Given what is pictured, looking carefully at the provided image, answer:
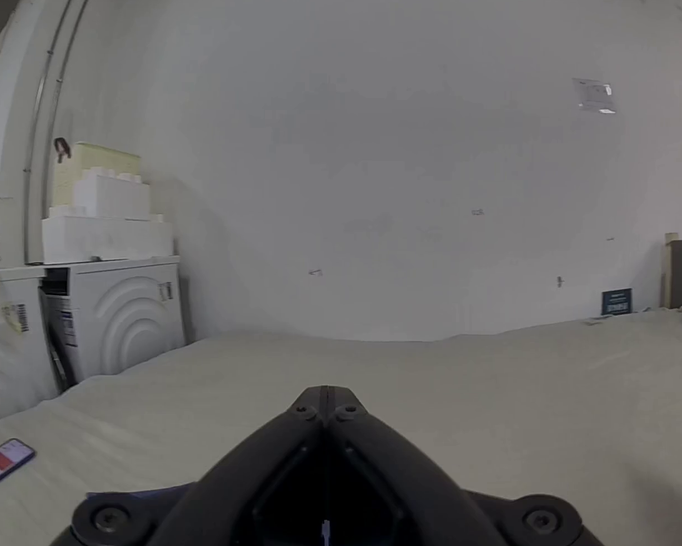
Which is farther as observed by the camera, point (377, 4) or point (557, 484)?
point (377, 4)

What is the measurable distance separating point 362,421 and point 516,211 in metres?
1.218

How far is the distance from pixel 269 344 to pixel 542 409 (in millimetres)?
893

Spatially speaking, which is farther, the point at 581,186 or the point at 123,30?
the point at 123,30

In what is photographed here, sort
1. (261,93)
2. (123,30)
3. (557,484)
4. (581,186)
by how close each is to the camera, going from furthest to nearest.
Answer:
(123,30) > (261,93) > (581,186) > (557,484)

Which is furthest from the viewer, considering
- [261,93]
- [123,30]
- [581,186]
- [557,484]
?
[123,30]

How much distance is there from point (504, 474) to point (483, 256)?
87.3cm

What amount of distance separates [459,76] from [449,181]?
0.458 metres

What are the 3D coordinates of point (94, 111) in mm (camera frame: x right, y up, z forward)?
(-1577, 1014, 1419)

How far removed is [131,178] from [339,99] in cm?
89.8

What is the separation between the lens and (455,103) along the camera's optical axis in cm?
107.5

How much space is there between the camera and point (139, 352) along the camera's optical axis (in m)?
0.965

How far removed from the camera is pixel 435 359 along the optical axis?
89.2 centimetres

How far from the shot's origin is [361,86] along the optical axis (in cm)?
113.6

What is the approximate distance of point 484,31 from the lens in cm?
100.6

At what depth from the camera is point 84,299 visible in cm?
74.3

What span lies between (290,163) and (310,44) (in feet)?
1.893

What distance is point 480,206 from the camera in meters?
1.097

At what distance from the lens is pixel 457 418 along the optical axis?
0.548m

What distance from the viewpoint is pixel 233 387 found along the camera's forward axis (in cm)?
71.4

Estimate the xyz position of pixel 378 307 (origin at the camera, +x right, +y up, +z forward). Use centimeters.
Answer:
(14.4, -13.3, 120.0)

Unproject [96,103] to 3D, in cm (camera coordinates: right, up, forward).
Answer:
(-157.8, 107.4, 142.2)
